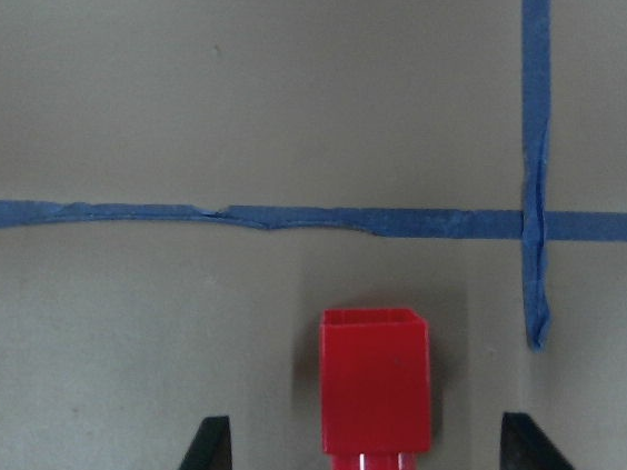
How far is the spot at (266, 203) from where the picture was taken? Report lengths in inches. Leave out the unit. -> 7.2
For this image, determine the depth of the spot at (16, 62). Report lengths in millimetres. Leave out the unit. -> 187
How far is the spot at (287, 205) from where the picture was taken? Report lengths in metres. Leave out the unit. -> 0.182
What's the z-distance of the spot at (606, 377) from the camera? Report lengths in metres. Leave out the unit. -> 0.177
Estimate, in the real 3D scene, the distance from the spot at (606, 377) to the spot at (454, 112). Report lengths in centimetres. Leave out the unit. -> 10.7
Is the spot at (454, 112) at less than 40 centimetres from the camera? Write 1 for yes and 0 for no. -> 1
